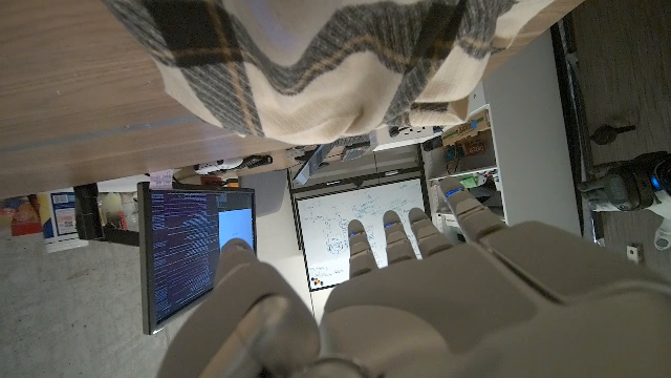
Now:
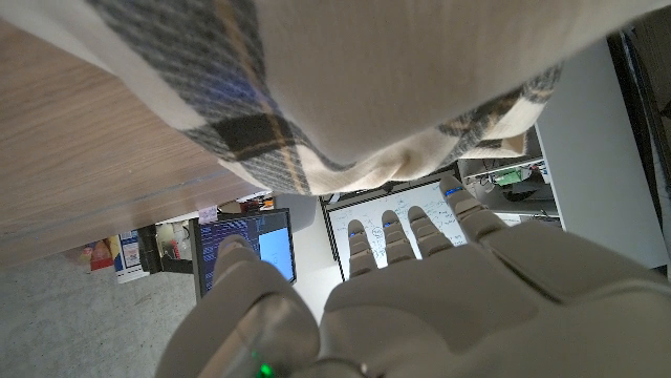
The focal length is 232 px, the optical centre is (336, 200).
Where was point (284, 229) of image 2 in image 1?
[247, 210]
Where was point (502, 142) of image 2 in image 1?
[448, 106]
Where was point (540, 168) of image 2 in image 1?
[493, 176]
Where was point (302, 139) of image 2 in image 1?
[249, 52]
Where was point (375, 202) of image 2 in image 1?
[345, 195]
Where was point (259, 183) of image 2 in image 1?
[205, 109]
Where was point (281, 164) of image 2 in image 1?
[228, 85]
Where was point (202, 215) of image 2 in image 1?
[154, 180]
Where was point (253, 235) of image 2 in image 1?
[213, 211]
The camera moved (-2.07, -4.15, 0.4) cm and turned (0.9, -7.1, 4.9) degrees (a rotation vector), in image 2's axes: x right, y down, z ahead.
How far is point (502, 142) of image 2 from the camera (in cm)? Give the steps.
Same point in image 1: (448, 106)
Lens distortion: small, but non-square pixels can throw off triangulation
Depth: about 20.5 cm
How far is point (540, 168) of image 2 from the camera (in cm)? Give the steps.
Same point in image 1: (493, 176)
Lens distortion: small
Without the rotation = (493, 176) rotated by (-0.9, 7.1, -4.9) degrees = (536, 162)
Shift in y = 162 - 168 = -6 px, too small to triangulate
Depth: about 140.3 cm
